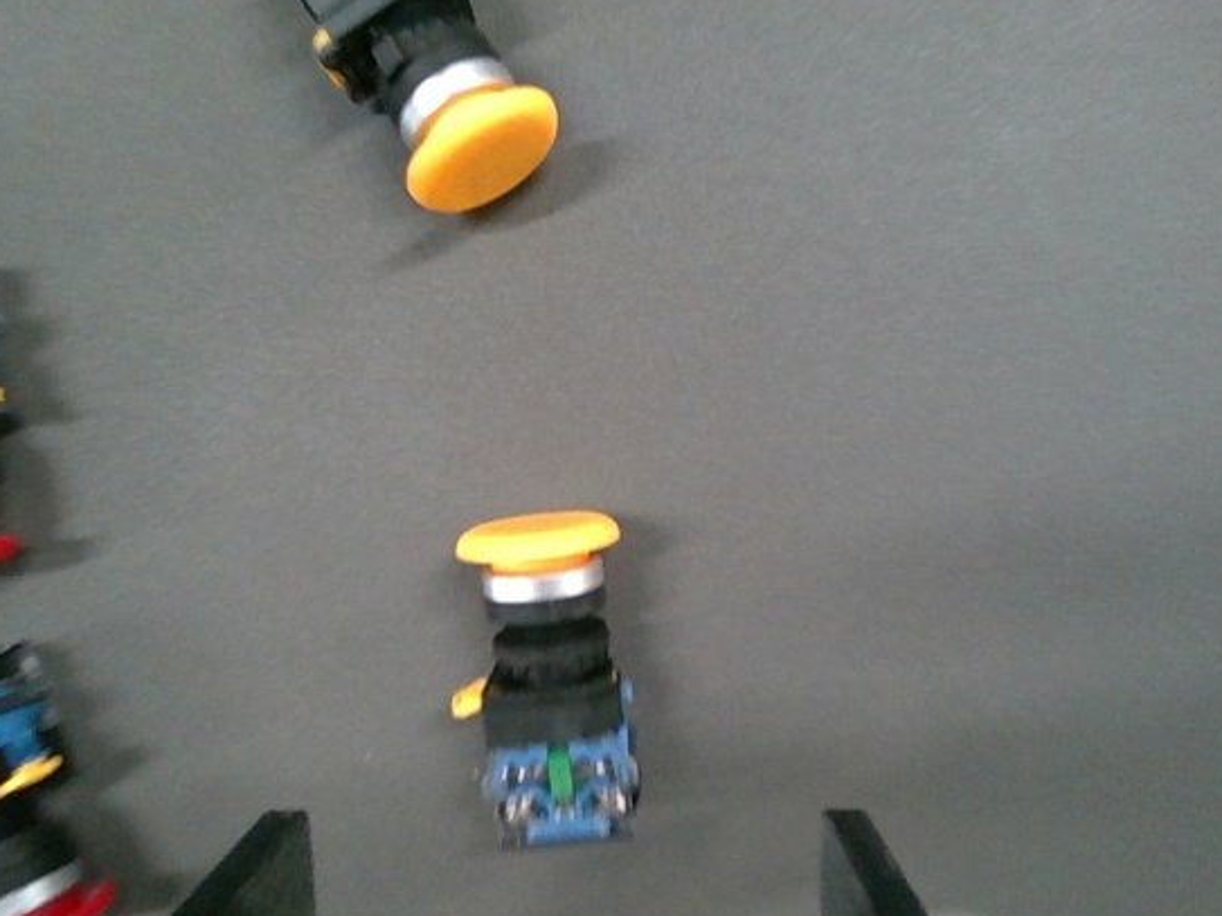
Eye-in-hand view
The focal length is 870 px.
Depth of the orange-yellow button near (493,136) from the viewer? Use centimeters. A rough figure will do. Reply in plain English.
The distance from the camera to the orange-yellow button near (493,136) is 19cm.
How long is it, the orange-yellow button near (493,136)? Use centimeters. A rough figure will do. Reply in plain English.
Taking its longest dimension, the orange-yellow button near (493,136) measures about 4cm.
